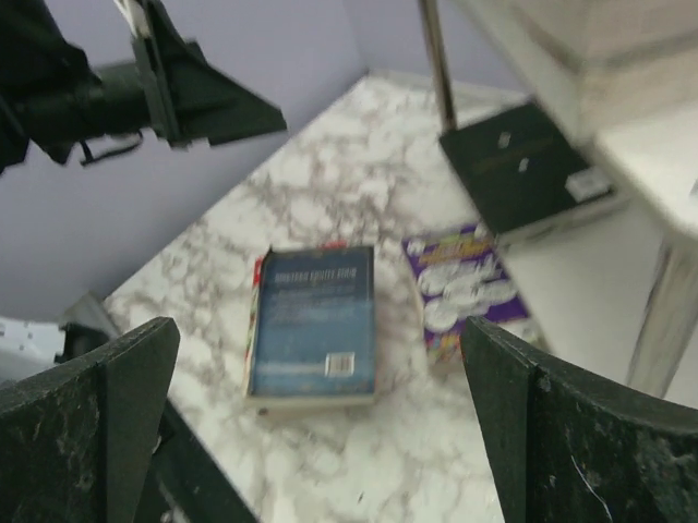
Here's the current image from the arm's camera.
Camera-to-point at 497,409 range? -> The camera is 11.6 centimetres from the point at 497,409.
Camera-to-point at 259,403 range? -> The camera is 49.5 centimetres from the point at 259,403.
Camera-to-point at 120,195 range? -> The camera is 81.8 centimetres from the point at 120,195.
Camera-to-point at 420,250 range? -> The camera is 63.4 centimetres from the point at 420,250.
